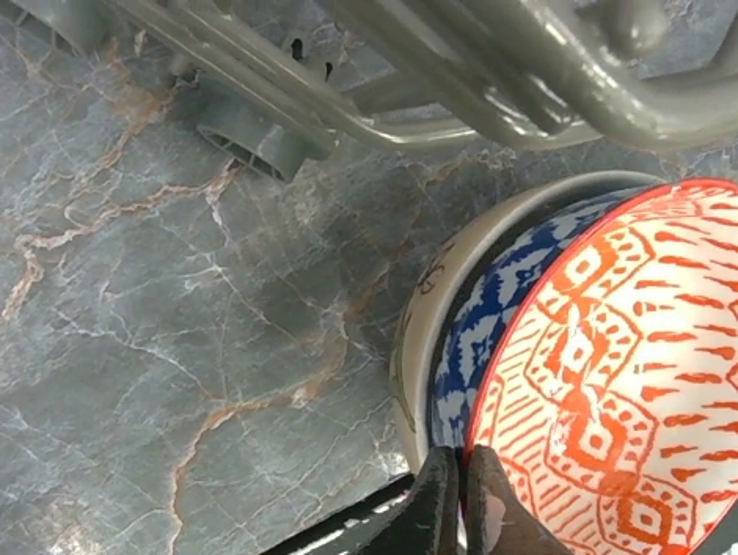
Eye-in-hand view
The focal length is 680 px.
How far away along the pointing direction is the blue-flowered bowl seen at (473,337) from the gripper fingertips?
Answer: 0.7 in.
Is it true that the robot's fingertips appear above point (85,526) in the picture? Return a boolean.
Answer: True.
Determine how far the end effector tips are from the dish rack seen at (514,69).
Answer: 3.8 in.
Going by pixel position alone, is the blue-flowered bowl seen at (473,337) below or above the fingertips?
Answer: Above.
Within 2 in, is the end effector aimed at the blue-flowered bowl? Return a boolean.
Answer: True
